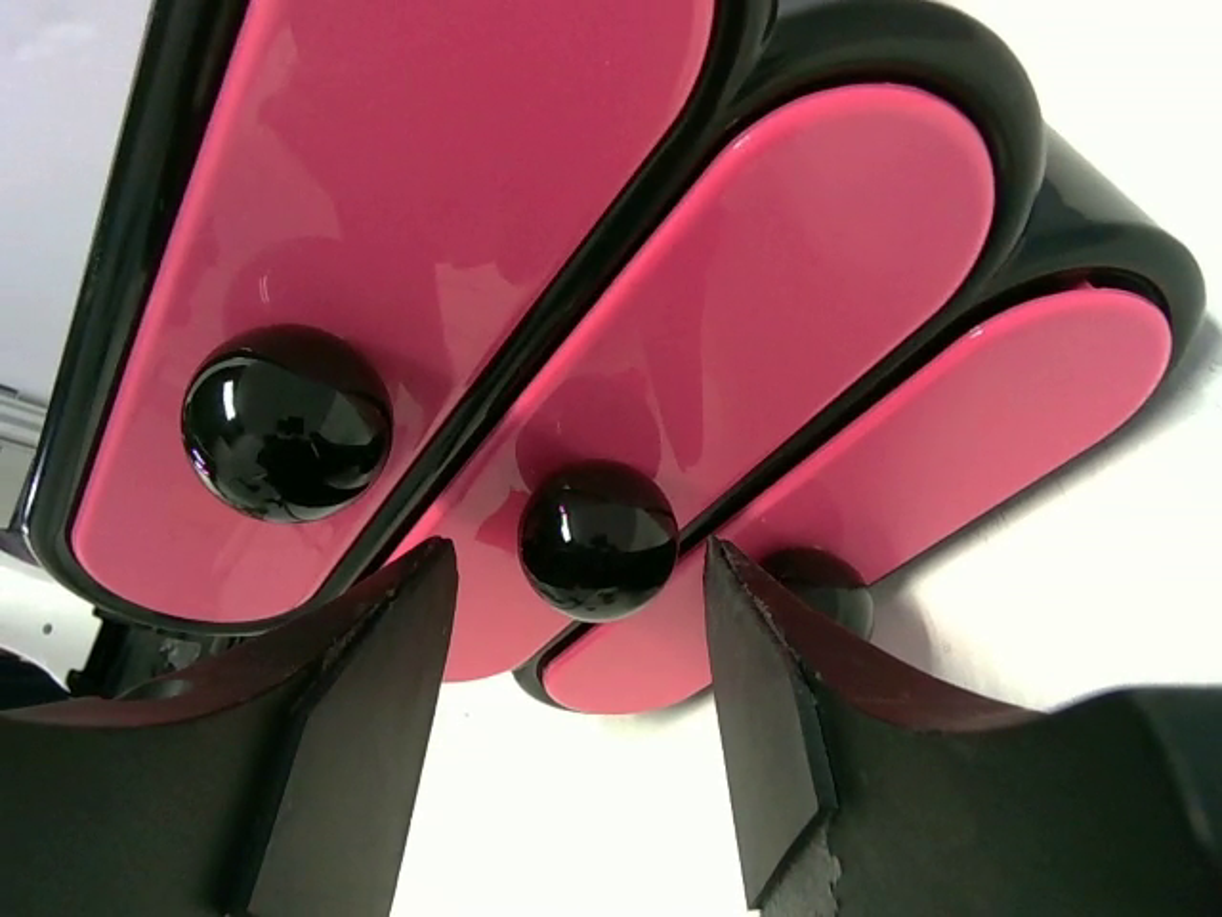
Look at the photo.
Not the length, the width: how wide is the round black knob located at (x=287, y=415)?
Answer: 2.9 centimetres
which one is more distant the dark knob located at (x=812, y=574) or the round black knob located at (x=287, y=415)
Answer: The dark knob
